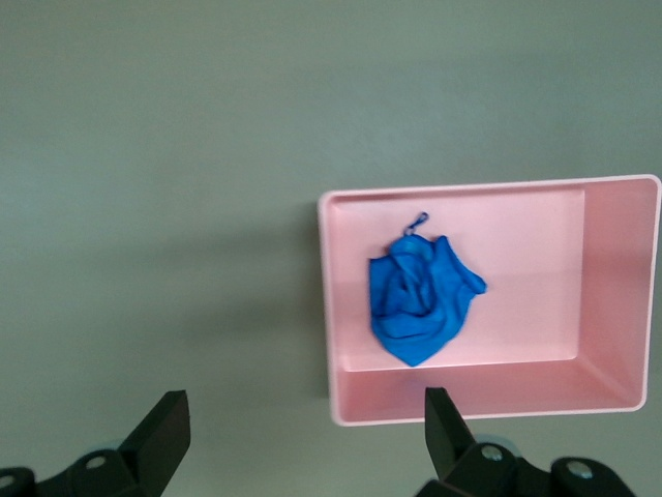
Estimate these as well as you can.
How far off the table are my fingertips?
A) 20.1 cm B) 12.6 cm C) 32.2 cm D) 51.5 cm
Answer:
C)
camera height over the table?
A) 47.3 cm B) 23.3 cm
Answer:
A)
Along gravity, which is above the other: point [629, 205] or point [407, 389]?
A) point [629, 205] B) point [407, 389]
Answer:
A)
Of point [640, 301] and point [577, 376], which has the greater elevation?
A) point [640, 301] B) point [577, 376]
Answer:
A)
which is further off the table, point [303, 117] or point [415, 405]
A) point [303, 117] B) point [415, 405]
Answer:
B)
